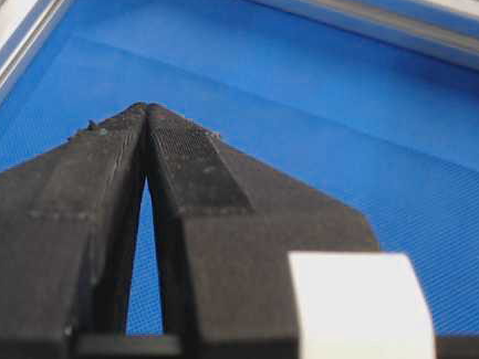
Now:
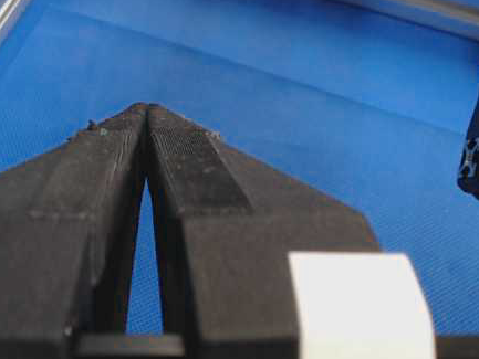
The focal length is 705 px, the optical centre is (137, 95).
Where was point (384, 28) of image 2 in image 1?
[414, 65]
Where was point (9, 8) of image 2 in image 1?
[33, 35]
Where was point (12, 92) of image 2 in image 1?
[34, 121]
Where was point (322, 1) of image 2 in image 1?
[351, 36]
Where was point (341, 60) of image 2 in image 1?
[370, 97]
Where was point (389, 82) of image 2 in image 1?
[420, 121]
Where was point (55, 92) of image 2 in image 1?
[78, 122]
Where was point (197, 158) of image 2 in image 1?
on the gripper
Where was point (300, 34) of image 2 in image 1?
[328, 69]
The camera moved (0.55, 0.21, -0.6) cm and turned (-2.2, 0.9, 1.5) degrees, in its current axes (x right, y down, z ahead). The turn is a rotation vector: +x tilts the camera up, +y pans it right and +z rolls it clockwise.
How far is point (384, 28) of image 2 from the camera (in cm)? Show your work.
In image 1: (414, 65)
Lens distortion: small
Without the rotation = (414, 65) rotated by (2.2, -0.9, -1.5) degrees = (401, 31)
Parallax in x = 401 − 384 = 17 px
Pixels from centre = 401 − 137 = 264 px
Depth = (focal length × move right − pixels from centre × move ahead) ÷ parallax = (705 × 0.55 − 264 × (-0.6)) ÷ 17 = (387.75 − (-158.4)) ÷ 17 = 546.15 ÷ 17 = 32.1 cm
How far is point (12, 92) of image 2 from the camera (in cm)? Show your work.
In image 1: (34, 121)
Lens distortion: small
Without the rotation = (34, 121) rotated by (2.2, -0.9, -1.5) degrees = (23, 97)
Parallax in x = 23 − 12 = 11 px
Pixels from centre = 23 − 137 = -114 px
Depth = (focal length × move right − pixels from centre × move ahead) ÷ parallax = (705 × 0.55 − (-114) × (-0.6)) ÷ 11 = (387.75 − 68.4) ÷ 11 = 319.35 ÷ 11 = 29.0 cm
